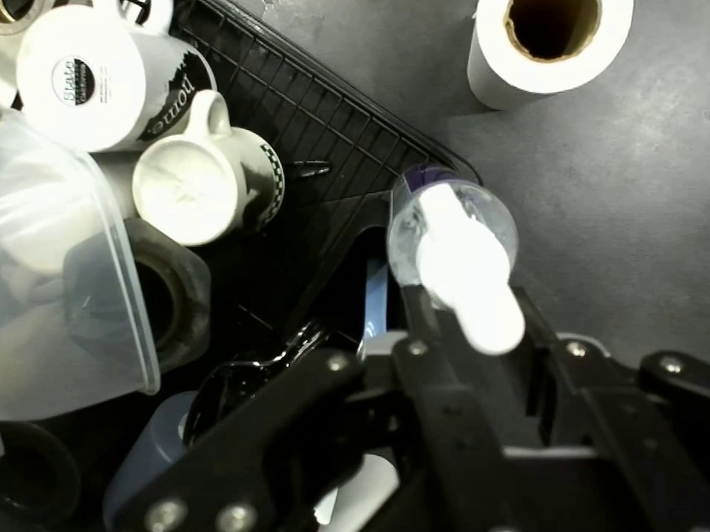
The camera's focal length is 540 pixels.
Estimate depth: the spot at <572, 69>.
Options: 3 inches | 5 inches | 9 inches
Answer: 9 inches
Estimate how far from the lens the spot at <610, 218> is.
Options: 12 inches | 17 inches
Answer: 17 inches
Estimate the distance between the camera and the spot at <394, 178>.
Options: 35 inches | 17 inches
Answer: 17 inches
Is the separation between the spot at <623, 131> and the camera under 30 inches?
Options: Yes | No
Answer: Yes
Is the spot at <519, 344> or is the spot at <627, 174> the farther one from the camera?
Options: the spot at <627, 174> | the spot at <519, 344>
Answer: the spot at <627, 174>
